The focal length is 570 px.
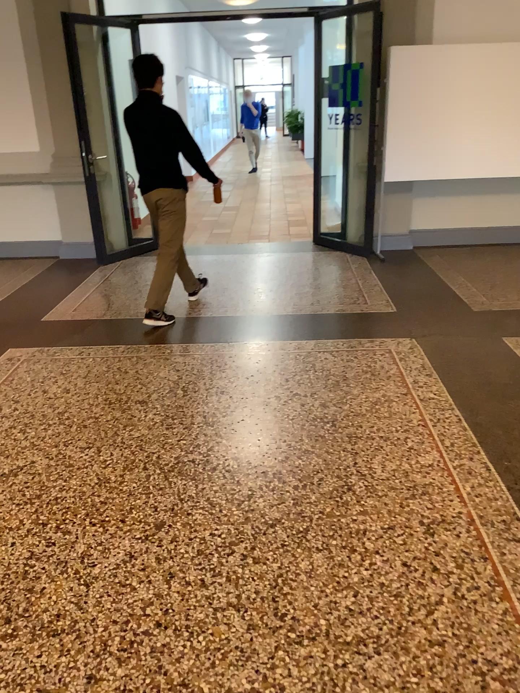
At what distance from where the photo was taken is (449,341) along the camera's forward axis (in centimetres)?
380

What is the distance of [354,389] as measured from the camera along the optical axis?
3186 mm

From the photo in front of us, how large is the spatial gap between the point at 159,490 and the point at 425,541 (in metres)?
1.07

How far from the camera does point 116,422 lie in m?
2.94

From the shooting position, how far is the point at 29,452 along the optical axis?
271 cm

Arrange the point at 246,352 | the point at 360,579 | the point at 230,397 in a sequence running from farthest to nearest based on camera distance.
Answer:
the point at 246,352 > the point at 230,397 > the point at 360,579

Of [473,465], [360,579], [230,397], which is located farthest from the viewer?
[230,397]

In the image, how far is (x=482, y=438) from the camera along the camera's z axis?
2.67 m

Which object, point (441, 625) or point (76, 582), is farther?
point (76, 582)

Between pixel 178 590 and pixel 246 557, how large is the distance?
0.26 meters

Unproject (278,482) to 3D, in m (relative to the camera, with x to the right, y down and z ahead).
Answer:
(0.09, 0.61, 2.44)

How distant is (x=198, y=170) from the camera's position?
13.3ft

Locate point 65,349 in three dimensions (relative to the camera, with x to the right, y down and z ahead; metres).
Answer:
(-1.31, 0.07, 3.90)

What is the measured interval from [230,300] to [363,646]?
10.8ft

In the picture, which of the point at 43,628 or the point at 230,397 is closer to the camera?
the point at 43,628

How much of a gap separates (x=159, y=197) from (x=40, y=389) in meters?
1.58

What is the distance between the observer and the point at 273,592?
73.7 inches

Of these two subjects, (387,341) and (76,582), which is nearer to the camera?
(76,582)

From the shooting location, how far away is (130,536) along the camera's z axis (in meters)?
2.15

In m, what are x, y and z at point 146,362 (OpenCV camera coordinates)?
(-0.71, 0.15, 3.63)

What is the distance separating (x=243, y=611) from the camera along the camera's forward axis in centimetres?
181

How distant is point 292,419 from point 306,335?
114 cm

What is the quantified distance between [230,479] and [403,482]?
2.40 feet
